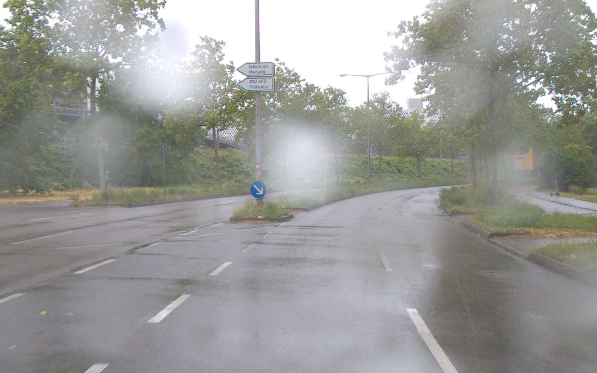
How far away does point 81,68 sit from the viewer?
25.0 metres

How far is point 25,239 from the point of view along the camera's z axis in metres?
13.5

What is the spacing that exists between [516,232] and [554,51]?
35.2ft

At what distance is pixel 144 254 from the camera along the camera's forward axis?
442 inches

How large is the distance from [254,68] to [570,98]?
38.6 ft

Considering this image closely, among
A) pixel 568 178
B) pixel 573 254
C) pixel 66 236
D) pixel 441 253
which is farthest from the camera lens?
pixel 568 178

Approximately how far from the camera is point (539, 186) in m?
60.2

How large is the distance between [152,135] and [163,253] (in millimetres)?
58147

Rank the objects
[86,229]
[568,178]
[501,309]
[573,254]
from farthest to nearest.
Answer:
[568,178] → [86,229] → [573,254] → [501,309]

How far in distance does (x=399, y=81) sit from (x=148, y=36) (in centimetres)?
1150

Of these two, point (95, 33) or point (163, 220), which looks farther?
point (95, 33)

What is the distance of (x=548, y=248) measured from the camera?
11851 millimetres

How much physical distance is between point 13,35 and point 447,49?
19990mm

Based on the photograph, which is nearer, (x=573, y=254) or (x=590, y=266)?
(x=590, y=266)

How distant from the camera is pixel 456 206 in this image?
2551cm

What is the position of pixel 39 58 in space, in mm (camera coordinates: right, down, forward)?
(-11795, -5569, 28045)

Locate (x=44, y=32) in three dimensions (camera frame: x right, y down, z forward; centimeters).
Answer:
(-1078, -621, 2608)

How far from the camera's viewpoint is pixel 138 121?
73.5 metres

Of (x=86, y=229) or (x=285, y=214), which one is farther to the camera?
(x=285, y=214)

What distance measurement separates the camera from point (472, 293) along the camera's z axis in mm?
8008

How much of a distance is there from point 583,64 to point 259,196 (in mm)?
12783

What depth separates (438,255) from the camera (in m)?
11.6

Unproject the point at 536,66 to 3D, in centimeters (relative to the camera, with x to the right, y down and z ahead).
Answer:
(847, -407, 2136)
